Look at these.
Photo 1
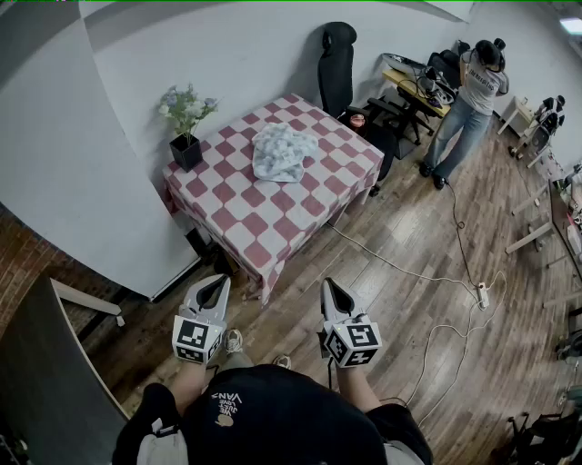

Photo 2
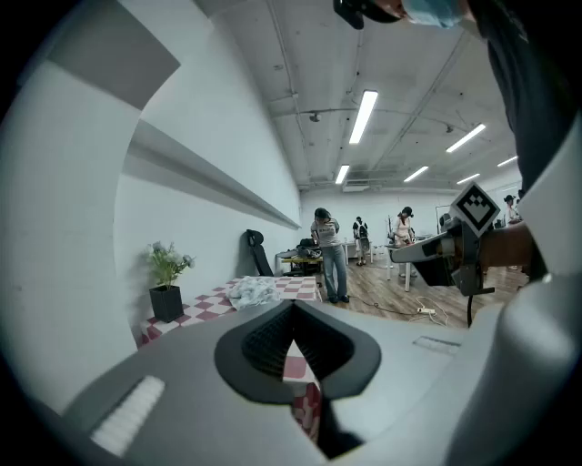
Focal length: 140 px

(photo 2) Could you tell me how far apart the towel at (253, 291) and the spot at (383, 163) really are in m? 5.19
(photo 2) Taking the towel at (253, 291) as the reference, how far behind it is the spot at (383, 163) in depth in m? 3.19
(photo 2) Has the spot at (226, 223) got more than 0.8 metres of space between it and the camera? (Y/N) Y
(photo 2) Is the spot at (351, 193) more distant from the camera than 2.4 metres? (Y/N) Y
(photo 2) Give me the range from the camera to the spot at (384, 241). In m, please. 4.64
